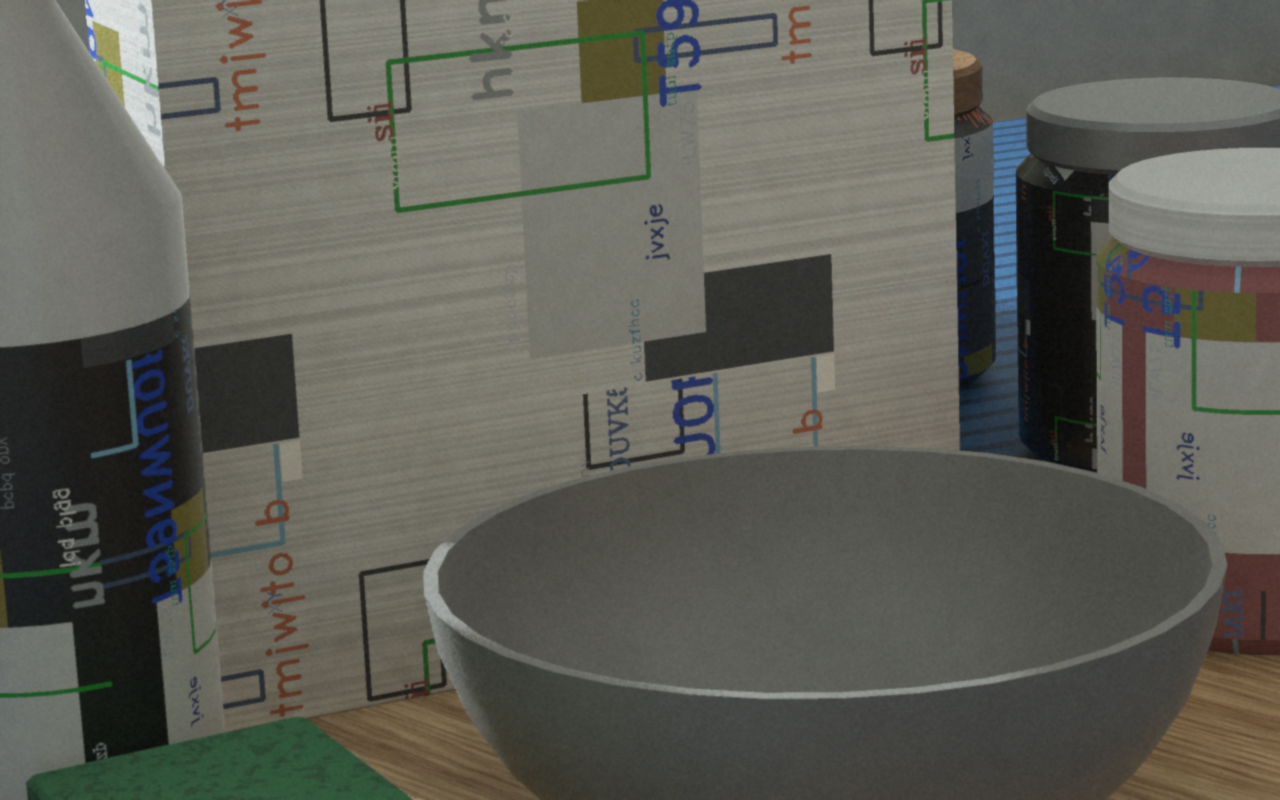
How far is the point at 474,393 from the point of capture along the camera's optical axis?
2.586 ft

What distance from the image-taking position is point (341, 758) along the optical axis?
66.4 cm

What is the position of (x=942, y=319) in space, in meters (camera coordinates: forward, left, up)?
(0.839, -0.077, 0.020)

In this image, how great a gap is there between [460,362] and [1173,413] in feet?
0.56

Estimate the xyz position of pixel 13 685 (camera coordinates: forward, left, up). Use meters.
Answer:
(0.663, 0.126, -0.057)

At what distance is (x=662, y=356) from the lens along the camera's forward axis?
0.81m

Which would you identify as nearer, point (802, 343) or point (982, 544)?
point (982, 544)

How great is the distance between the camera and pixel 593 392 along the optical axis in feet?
2.63

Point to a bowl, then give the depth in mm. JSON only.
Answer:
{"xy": [827, 618], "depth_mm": 766}

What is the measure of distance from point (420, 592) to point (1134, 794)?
18.1cm

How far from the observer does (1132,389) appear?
0.80m

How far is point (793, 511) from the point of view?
77.1cm

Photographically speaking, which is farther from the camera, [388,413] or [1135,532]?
[388,413]

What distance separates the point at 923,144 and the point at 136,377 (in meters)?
0.25

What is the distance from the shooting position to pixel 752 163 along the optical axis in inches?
31.74

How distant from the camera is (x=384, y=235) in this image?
0.77m

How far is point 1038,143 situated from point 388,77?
0.814 ft
